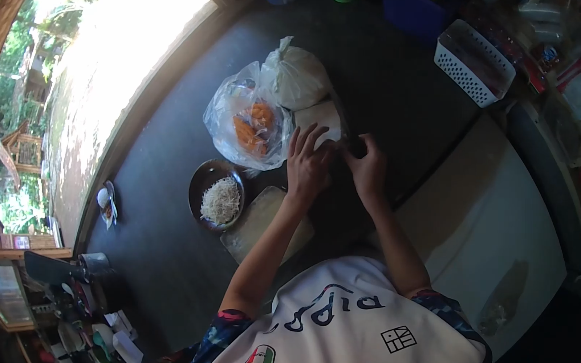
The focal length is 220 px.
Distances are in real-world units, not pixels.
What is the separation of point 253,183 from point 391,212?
0.330 metres

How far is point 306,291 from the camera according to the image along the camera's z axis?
38.6 cm

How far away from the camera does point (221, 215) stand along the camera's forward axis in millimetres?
545

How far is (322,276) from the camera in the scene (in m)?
0.411

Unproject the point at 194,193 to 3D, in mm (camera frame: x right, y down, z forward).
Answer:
(-271, 34, 590)

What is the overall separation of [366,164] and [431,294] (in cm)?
29.3

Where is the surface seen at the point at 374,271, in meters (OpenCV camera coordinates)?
(0.175, 0.191, 0.420)

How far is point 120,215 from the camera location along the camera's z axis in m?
0.752

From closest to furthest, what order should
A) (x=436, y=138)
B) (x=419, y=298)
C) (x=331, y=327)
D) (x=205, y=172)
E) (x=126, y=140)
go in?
(x=331, y=327)
(x=419, y=298)
(x=436, y=138)
(x=205, y=172)
(x=126, y=140)

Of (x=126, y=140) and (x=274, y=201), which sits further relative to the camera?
(x=126, y=140)

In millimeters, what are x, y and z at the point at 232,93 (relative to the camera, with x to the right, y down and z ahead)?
(-155, -236, 554)

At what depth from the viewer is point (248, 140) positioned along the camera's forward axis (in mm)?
533

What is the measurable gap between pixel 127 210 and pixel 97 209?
30.1 cm

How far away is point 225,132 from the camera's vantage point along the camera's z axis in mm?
454

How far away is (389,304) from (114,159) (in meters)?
1.059

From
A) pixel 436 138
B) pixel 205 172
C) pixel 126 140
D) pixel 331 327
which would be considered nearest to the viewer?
pixel 331 327

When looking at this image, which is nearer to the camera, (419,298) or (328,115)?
(419,298)

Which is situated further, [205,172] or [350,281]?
[205,172]

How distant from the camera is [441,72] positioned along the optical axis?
42.2 cm

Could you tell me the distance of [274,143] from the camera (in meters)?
0.527

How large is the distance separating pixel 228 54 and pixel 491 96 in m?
0.768

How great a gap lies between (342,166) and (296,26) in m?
0.455

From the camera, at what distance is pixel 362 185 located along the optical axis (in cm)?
41.6
